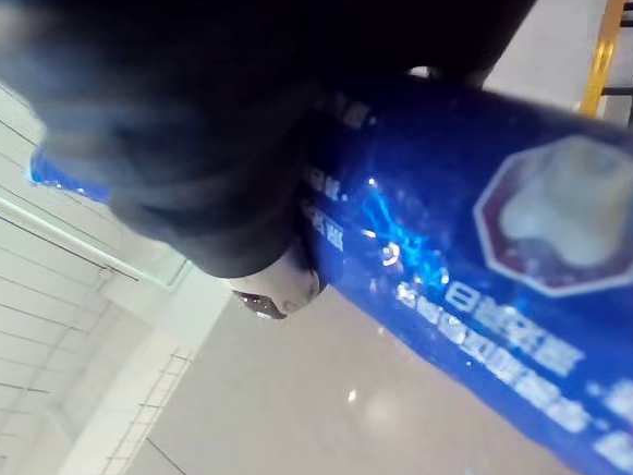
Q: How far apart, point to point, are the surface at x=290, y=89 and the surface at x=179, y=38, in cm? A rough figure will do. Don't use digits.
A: two centimetres
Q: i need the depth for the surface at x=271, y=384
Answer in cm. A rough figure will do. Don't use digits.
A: seventy-seven centimetres
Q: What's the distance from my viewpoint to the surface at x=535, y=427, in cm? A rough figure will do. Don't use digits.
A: six centimetres
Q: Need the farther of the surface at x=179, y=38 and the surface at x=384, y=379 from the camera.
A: the surface at x=384, y=379
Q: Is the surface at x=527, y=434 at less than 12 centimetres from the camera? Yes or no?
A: yes
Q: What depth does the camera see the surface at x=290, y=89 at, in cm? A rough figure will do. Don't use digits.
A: six centimetres
